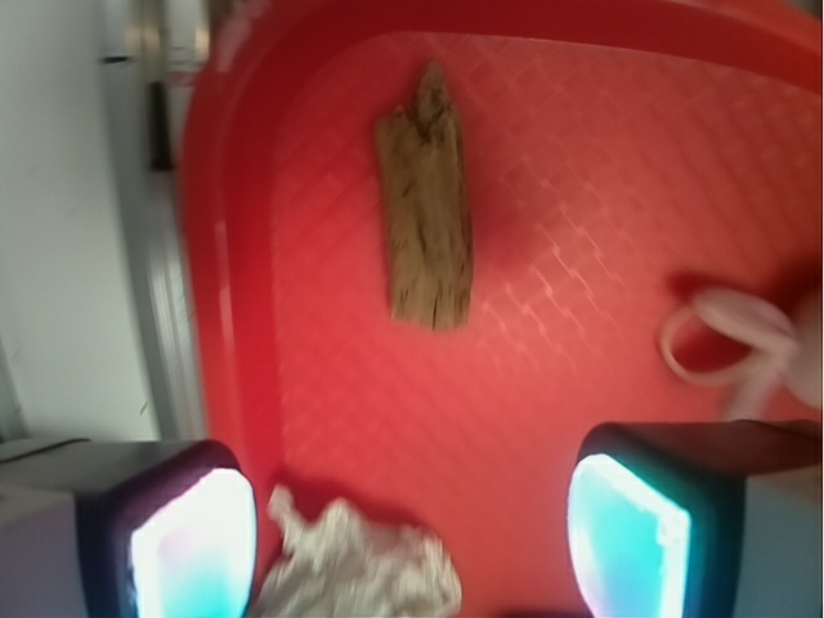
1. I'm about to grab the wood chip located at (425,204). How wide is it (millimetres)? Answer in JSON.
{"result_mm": 23}
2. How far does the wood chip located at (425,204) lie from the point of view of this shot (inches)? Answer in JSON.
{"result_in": 4.4}
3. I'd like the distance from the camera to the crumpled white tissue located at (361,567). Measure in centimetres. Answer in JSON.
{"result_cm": 14.1}
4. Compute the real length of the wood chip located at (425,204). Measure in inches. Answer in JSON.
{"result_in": 2.6}
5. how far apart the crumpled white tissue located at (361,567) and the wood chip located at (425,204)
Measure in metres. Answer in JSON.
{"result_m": 0.120}
